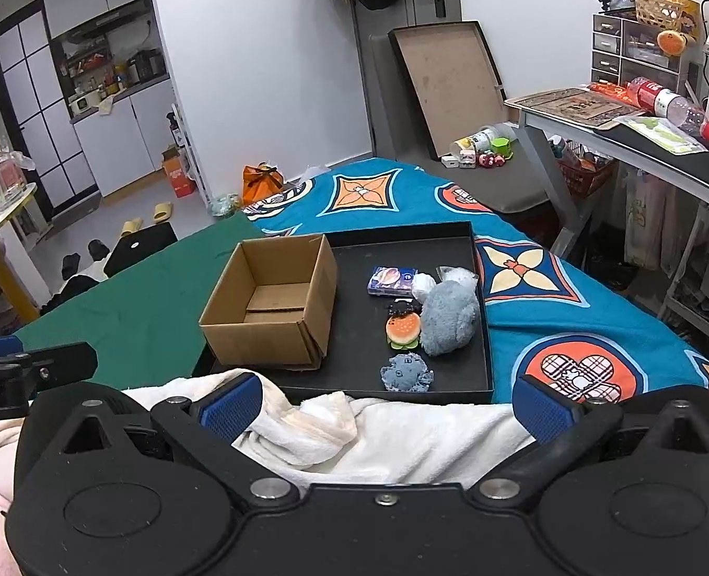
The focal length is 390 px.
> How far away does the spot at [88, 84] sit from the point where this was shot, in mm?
2284 mm
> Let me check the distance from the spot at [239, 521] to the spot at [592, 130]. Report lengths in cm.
63.2 cm
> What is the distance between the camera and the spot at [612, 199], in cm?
87.8 cm
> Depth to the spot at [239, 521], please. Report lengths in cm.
5.0 cm
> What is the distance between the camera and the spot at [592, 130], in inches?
18.8 in
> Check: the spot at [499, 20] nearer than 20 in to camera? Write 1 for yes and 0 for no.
0
